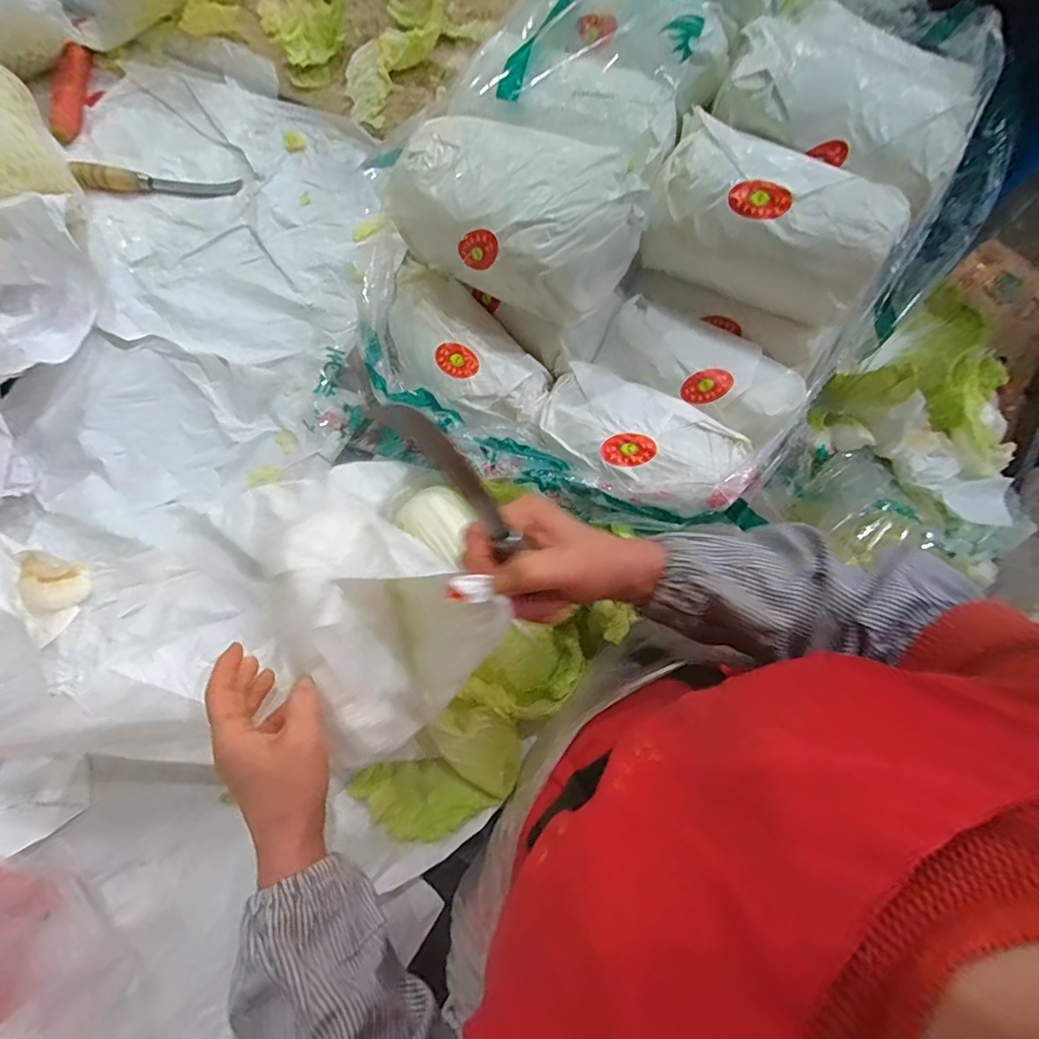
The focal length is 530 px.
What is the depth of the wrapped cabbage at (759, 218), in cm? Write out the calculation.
Edges: (656, 180), (878, 273)
Physical size: about 21.5 cm
Size in the image = sqrt((878 - 656)^2 + (273 - 180)^2) = 241 px
Depth = focal length * physical size / size in the image = 530 * 21.5 / 241 = 47.3 cm
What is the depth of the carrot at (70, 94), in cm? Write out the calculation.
Edges: (76, 44), (60, 143)
Physical size: about 13.1 cm
Size in the image = sqrt((76 - 60)^2 + (143 - 44)^2) = 100 px
Depth = focal length * physical size / size in the image = 530 * 13.1 / 100 = 69.4 cm
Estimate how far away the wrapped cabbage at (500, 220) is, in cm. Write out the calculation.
Edges: (396, 159), (634, 258)
Physical size: about 21.7 cm
Size in the image = sqrt((634 - 396)^2 + (258 - 159)^2) = 258 px
Depth = focal length * physical size / size in the image = 530 * 21.7 / 258 = 44.6 cm
